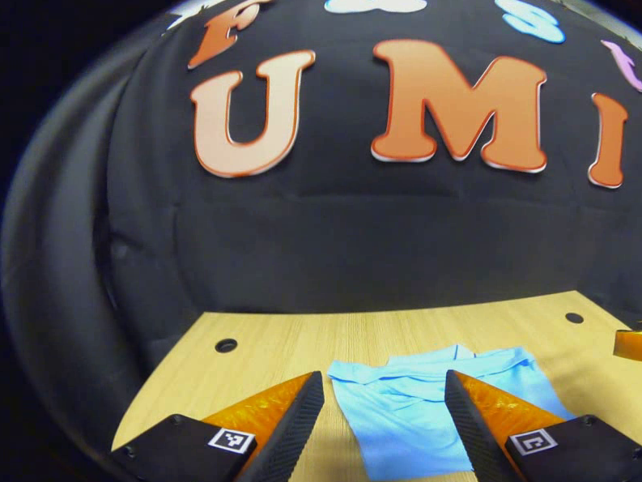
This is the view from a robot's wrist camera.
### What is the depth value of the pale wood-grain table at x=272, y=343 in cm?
51.0 cm.

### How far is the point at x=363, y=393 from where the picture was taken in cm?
32.9 cm.

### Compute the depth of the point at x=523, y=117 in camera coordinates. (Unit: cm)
32.3 cm.

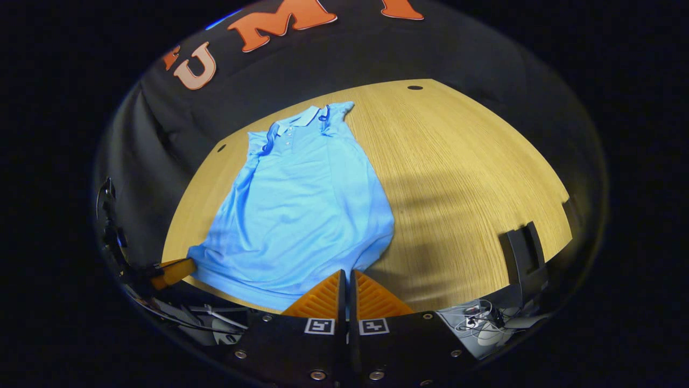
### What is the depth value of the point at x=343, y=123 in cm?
34.3 cm.

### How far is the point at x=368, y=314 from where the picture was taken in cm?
7.8 cm.

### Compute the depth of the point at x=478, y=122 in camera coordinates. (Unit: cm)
25.1 cm.

